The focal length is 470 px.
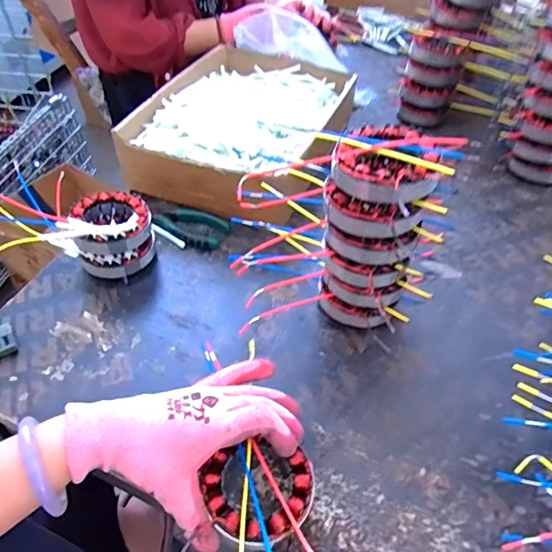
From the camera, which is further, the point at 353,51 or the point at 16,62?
the point at 16,62

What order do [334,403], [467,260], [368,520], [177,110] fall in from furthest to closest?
[177,110], [467,260], [334,403], [368,520]

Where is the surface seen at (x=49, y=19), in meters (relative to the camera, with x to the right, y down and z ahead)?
(-0.506, -0.572, 1.020)

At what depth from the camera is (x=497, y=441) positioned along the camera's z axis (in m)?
0.42

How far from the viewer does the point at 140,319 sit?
0.50 metres

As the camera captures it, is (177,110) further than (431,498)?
Yes

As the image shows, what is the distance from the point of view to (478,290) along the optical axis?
546mm

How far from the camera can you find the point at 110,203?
0.54 metres

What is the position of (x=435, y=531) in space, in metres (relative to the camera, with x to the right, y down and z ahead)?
(0.124, 0.199, 0.371)

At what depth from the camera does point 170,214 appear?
0.60 m

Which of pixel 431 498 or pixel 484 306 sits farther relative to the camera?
pixel 484 306

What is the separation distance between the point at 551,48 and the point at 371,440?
527mm

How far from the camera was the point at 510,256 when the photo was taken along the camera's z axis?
1.934 ft

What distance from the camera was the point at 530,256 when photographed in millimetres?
590

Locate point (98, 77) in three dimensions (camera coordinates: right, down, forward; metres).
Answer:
(-0.405, -0.453, 1.049)

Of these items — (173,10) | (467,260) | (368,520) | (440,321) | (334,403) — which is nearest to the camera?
(368,520)

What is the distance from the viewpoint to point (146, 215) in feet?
1.69

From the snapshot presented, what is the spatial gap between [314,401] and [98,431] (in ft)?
0.66

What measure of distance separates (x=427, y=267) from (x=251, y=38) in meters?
0.50

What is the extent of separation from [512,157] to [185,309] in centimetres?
52.0

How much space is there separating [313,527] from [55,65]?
189.9cm

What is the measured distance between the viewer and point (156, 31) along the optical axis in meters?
0.90

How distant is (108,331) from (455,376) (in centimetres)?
35.5
